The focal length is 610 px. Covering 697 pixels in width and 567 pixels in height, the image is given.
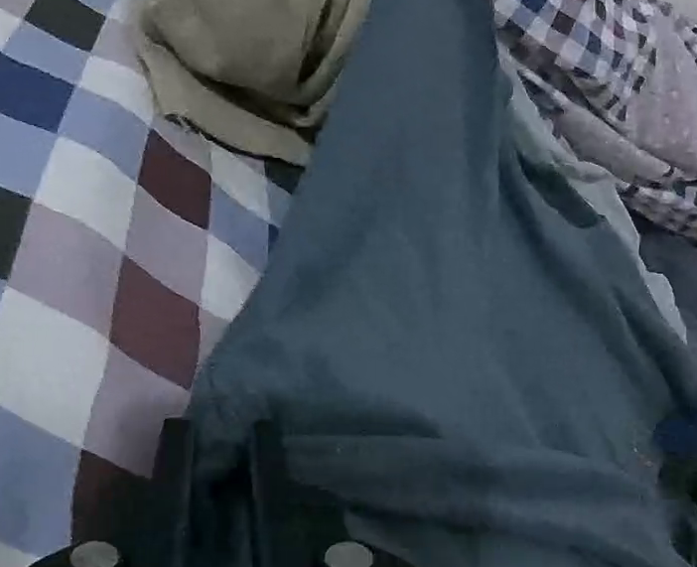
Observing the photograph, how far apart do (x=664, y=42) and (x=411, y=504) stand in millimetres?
848

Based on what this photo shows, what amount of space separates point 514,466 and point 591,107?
653 millimetres

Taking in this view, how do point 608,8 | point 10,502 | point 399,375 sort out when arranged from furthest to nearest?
point 608,8
point 399,375
point 10,502

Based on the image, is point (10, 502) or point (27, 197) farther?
point (27, 197)

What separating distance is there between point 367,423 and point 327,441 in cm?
2.0

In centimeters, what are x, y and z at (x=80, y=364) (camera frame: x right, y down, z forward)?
(-5.2, 1.6, 11.1)

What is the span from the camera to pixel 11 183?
119 millimetres

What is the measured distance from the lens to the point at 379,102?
201 millimetres

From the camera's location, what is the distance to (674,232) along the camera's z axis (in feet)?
3.375

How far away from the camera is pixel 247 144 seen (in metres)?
0.204

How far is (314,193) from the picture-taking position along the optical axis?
0.598 feet

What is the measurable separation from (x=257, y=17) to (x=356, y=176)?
0.062m

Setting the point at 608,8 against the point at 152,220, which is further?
the point at 608,8

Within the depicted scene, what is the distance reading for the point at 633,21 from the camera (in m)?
0.696

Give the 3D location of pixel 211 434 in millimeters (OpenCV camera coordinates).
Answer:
(-28, 32, 123)

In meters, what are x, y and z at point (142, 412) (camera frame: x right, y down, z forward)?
(-0.041, 0.027, 0.118)

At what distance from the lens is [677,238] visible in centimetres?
104.3

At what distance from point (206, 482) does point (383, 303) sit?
0.301 feet

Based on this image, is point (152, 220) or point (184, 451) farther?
point (152, 220)

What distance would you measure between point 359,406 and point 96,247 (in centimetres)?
8.3

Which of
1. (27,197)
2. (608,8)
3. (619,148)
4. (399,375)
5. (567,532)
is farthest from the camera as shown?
(619,148)

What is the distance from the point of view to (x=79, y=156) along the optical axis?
13.8cm

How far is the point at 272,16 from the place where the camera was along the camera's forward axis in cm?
18.6
